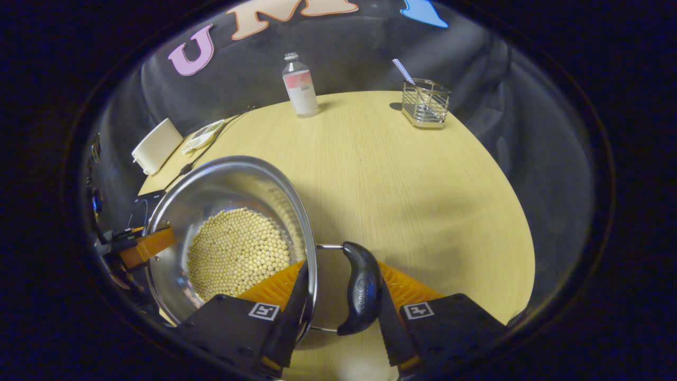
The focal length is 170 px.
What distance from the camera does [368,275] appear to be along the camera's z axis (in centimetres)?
9.9

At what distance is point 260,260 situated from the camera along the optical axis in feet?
0.53

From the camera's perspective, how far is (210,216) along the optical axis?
0.20m

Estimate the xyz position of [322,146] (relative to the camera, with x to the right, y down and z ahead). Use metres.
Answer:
(-0.030, -0.096, 0.283)

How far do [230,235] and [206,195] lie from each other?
0.07 meters

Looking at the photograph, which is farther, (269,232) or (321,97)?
(321,97)

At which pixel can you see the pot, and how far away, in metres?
(227, 180), 0.175 metres

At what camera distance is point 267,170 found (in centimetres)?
14.7

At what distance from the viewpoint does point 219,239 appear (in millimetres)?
181

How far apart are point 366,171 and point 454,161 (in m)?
0.16

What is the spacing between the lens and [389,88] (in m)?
0.43

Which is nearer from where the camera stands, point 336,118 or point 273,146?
point 273,146

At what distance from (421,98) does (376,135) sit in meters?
0.13

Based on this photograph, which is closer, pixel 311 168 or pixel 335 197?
pixel 335 197

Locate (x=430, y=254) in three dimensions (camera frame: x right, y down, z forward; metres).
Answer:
(0.101, 0.075, 0.158)

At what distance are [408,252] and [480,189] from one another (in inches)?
6.66

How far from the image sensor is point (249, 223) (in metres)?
0.19

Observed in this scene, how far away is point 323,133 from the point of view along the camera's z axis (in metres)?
0.31
